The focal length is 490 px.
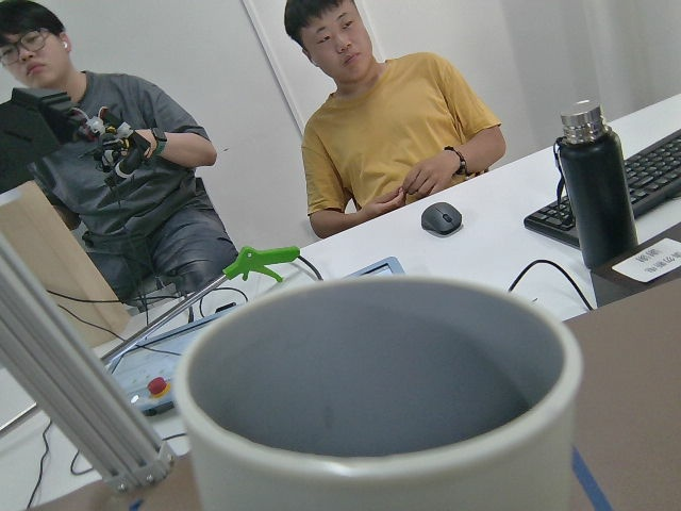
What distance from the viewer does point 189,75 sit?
6.933ft

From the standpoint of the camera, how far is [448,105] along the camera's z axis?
136.1cm

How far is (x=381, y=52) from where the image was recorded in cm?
215.3

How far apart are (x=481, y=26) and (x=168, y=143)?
1484 mm

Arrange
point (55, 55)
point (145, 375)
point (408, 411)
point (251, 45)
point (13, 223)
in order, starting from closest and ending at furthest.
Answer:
point (408, 411)
point (145, 375)
point (13, 223)
point (55, 55)
point (251, 45)

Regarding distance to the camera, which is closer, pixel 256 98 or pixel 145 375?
pixel 145 375

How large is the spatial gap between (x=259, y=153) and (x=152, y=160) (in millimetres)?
873

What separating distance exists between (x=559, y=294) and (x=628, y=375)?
29.3cm

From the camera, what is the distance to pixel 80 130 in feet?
3.326

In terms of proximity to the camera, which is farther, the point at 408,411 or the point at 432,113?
the point at 432,113

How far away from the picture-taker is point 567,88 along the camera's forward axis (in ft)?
7.448

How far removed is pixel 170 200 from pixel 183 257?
0.236 metres

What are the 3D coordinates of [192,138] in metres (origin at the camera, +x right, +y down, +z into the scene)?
(-0.458, -0.352, 1.505)

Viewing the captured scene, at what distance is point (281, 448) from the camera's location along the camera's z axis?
5.83 inches

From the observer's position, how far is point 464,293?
0.139 meters

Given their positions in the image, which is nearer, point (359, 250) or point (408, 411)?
point (408, 411)

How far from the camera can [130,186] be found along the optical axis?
1.440 meters

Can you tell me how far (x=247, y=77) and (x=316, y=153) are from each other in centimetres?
89.7

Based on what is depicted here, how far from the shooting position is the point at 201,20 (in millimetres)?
2035

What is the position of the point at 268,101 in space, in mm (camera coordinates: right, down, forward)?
(-326, -679, 2196)

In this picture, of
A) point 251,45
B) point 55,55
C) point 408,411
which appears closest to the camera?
point 408,411

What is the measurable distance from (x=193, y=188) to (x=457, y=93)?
2.748ft

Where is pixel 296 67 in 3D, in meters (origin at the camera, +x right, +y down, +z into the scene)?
(-0.199, -0.816, 2.156)
